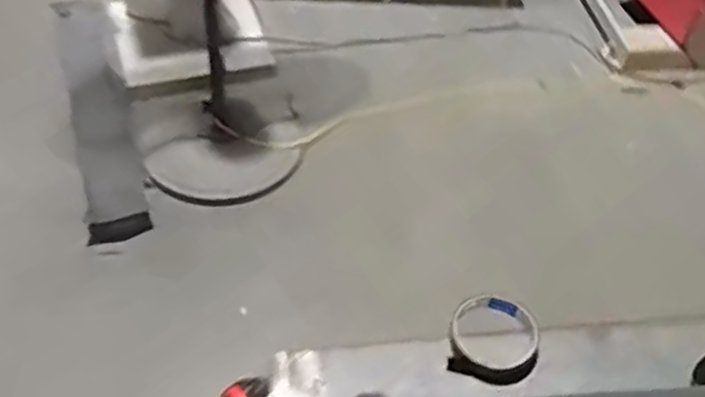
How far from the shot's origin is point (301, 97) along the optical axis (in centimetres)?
219.2

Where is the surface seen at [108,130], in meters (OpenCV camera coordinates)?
(-0.630, -0.175, 1.923)

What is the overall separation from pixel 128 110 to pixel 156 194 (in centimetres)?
29.9

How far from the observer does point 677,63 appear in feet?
7.677

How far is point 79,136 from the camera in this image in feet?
6.285

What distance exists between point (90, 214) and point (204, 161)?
0.999 ft

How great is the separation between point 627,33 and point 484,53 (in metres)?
0.477

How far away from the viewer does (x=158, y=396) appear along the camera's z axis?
1.554m

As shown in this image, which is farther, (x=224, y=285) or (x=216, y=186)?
(x=216, y=186)

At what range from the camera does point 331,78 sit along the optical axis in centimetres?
219.2

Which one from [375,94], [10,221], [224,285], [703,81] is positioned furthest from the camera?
[703,81]

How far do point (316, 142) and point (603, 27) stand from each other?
1.116m

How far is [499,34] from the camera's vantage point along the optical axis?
245.5 centimetres

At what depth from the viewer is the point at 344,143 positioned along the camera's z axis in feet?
6.716

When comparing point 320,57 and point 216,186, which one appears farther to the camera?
point 320,57

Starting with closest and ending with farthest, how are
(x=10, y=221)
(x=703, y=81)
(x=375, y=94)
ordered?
(x=10, y=221) < (x=375, y=94) < (x=703, y=81)

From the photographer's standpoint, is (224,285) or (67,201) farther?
(67,201)

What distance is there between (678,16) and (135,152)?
1682mm

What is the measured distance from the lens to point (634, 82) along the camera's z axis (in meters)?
2.321

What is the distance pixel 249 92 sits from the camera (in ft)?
7.267

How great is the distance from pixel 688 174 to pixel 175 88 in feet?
4.937

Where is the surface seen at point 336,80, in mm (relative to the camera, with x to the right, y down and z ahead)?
(-48, -349, 2183)

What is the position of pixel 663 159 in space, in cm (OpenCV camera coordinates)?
(88.9, -11.1, 207.5)
